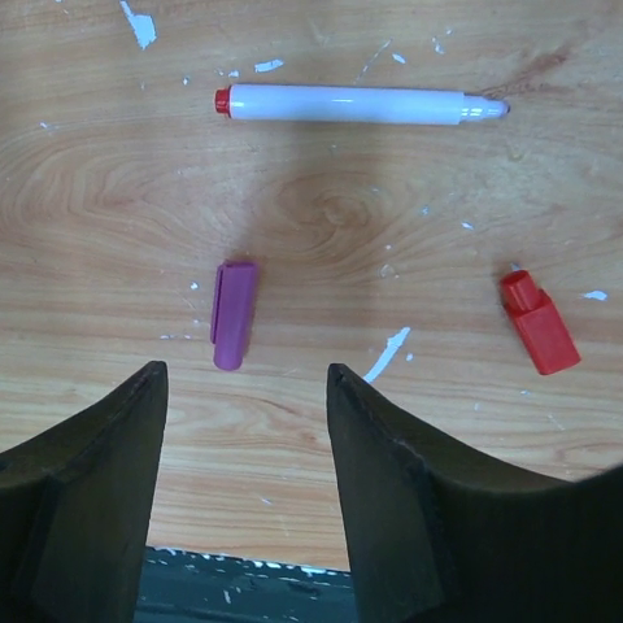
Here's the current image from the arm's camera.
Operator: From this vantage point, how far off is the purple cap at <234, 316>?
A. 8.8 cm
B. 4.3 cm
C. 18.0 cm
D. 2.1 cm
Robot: C
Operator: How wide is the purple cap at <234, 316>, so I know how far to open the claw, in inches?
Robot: 0.6 in
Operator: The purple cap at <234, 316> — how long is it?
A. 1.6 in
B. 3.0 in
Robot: A
